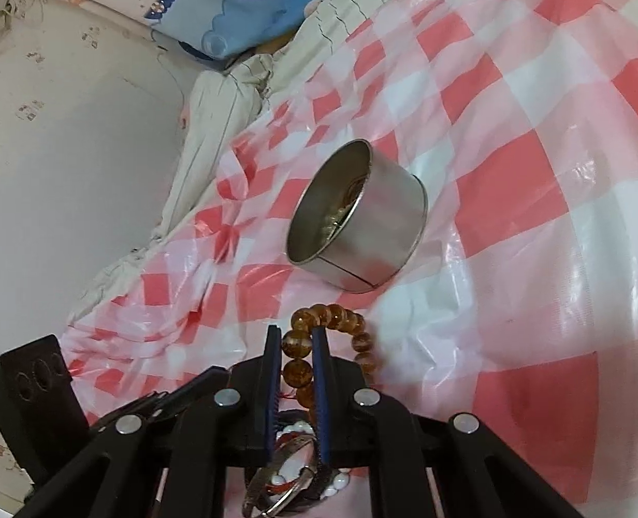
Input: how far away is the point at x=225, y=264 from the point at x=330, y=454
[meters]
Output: 0.350
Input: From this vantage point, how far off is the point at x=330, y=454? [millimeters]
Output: 67
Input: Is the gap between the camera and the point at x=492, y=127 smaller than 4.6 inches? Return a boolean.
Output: False
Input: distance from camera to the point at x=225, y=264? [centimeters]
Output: 39.2
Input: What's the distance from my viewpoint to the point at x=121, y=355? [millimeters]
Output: 476
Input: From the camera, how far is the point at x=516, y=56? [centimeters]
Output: 14.4
